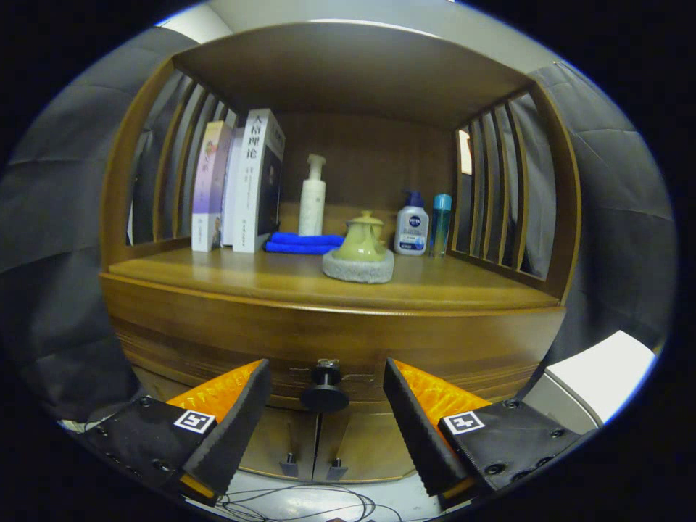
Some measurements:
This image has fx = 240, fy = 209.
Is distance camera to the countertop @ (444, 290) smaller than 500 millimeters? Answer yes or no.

Yes

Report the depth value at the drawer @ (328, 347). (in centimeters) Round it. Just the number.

17

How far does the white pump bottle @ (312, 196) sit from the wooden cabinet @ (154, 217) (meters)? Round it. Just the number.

0.27

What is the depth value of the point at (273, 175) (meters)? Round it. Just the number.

0.40

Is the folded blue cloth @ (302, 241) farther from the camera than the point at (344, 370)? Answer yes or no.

Yes

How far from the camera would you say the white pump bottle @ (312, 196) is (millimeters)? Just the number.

405

